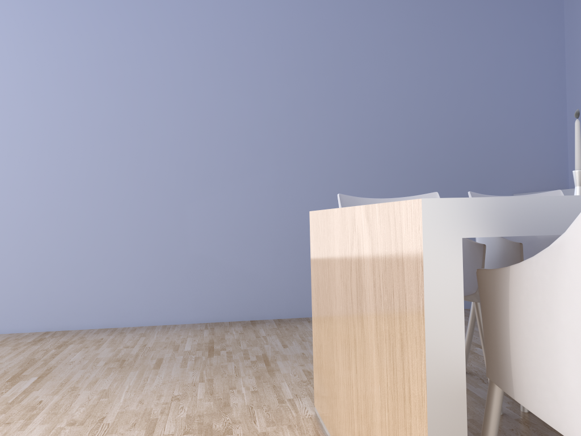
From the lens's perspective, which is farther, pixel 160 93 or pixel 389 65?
pixel 389 65

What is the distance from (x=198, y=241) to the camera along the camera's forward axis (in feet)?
11.3

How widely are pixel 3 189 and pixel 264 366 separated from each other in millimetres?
2136

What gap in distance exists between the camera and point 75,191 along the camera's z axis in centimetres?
332

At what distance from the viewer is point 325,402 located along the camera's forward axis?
1.61 metres

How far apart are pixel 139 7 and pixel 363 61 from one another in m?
1.59

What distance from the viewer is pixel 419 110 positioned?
12.1 ft

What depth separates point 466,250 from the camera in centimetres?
190

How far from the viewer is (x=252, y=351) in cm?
267

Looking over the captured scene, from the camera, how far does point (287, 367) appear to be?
236 cm

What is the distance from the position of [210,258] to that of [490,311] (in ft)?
8.81

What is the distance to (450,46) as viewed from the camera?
3712 millimetres

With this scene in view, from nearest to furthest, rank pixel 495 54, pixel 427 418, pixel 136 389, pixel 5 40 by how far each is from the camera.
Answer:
pixel 427 418 → pixel 136 389 → pixel 5 40 → pixel 495 54

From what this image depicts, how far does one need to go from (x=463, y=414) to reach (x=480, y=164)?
3204 millimetres

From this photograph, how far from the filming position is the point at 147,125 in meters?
3.39

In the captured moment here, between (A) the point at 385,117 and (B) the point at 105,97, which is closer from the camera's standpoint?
(B) the point at 105,97

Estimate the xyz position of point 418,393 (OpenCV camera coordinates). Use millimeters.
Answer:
(218, 299, 857)

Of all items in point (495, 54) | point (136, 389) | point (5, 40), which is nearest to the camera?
point (136, 389)

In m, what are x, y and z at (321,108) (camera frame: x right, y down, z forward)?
(0.22, -0.77, 3.57)

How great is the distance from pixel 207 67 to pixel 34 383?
7.29ft

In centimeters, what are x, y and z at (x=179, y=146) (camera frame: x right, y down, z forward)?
(-75, -49, 342)

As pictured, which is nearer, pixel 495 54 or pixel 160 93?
pixel 160 93

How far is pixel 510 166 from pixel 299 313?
1.93 meters
